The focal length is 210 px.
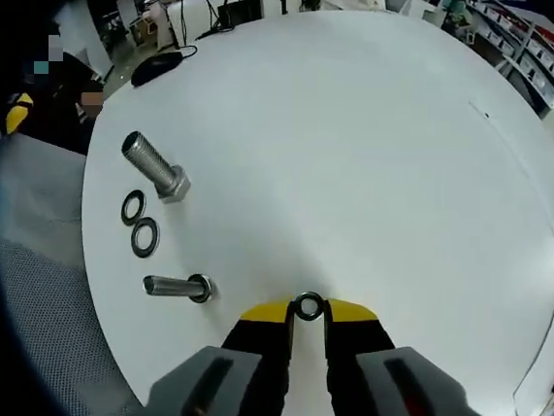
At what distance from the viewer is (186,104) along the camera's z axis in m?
0.214

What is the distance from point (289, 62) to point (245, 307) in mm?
286

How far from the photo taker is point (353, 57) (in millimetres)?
229

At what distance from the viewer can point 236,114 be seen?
0.193m

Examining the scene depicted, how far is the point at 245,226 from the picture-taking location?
0.146m

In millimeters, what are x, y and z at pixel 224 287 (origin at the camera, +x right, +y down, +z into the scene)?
(-37, 54, 131)

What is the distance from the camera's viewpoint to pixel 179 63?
27.8 centimetres

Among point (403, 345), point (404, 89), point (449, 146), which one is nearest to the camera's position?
point (403, 345)

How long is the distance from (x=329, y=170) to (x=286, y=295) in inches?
3.89

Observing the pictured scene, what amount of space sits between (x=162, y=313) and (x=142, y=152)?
117mm

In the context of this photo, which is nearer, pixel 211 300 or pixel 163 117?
pixel 211 300

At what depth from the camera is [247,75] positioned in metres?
0.224

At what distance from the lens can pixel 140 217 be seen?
0.524 ft

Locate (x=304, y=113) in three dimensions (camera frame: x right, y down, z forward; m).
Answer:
(0.025, -0.093, 0.184)

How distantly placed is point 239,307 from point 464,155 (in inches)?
10.47

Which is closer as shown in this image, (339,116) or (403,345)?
(403,345)

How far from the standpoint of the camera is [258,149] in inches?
6.74

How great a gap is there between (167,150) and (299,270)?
0.174 meters

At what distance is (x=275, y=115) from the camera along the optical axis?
7.34 inches

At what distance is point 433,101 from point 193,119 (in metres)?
0.300

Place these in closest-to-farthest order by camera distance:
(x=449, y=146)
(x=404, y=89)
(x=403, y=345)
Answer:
(x=403, y=345), (x=449, y=146), (x=404, y=89)

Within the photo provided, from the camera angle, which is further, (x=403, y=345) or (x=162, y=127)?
(x=162, y=127)

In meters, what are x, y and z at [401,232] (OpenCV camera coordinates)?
(0.091, 0.018, 0.131)
